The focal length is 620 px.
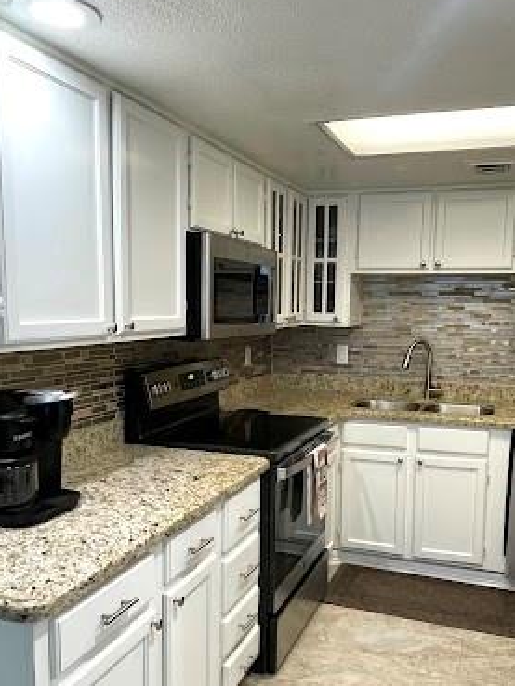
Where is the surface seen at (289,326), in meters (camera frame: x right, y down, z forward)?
(0.19, -0.08, 3.53)

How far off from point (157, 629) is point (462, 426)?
6.82 feet

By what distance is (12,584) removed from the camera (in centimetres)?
127

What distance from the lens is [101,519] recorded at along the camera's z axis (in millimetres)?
1668

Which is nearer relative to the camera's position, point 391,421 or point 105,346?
point 105,346

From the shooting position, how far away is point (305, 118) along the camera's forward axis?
2357 millimetres

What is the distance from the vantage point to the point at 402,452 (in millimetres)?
3320

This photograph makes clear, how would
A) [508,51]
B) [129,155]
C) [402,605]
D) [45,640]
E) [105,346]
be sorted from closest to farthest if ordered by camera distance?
[45,640] < [508,51] < [129,155] < [105,346] < [402,605]

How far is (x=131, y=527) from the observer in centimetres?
161

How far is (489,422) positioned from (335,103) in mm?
1792

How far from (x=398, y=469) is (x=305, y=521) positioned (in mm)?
793

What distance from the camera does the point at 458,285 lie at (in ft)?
12.3

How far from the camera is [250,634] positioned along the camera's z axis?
7.50 feet

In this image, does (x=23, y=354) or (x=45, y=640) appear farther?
(x=23, y=354)

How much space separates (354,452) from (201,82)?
2.10 meters

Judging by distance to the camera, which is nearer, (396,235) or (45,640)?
(45,640)

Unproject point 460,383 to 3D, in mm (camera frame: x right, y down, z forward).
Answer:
(1252, 262, 3753)

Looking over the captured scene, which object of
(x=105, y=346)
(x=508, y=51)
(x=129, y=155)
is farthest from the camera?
(x=105, y=346)

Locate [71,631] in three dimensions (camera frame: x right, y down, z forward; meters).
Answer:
(-0.39, 0.62, 1.29)

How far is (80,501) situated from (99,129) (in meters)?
1.12

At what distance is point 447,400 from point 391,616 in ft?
4.50

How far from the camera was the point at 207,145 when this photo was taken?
2.60m

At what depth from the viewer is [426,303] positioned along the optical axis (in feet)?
12.6
